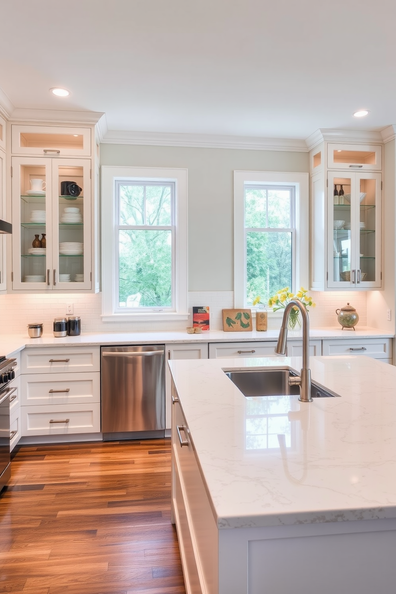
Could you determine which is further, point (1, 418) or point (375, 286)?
point (375, 286)

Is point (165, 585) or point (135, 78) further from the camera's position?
point (135, 78)

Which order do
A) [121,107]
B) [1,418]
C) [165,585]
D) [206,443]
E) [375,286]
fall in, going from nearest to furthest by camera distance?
1. [206,443]
2. [165,585]
3. [1,418]
4. [121,107]
5. [375,286]

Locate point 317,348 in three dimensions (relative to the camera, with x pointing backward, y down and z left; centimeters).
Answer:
(-380, 47, -110)

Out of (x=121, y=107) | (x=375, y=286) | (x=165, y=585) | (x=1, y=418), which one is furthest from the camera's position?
(x=375, y=286)

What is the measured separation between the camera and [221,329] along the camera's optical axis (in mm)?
4250

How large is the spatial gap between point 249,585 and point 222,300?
3423 mm

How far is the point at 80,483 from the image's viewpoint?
9.36 feet

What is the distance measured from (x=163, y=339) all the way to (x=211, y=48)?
2190 mm

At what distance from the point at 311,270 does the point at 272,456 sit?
3.52m

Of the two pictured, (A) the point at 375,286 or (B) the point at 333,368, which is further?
(A) the point at 375,286

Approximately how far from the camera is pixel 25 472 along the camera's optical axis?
3020mm

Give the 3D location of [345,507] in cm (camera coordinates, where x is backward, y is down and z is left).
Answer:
(-85, 43, -30)

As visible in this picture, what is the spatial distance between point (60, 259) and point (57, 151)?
0.94 m

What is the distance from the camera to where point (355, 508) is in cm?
85

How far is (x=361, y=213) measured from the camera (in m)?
4.13

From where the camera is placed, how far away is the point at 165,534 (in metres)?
2.28

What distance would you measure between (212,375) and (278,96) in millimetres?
2344

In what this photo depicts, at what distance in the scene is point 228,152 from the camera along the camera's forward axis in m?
4.25

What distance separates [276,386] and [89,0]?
220 centimetres

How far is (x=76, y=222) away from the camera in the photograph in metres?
3.70

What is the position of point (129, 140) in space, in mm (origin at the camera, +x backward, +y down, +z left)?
(-4055, -1532, 675)

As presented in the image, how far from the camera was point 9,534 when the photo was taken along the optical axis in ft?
7.48
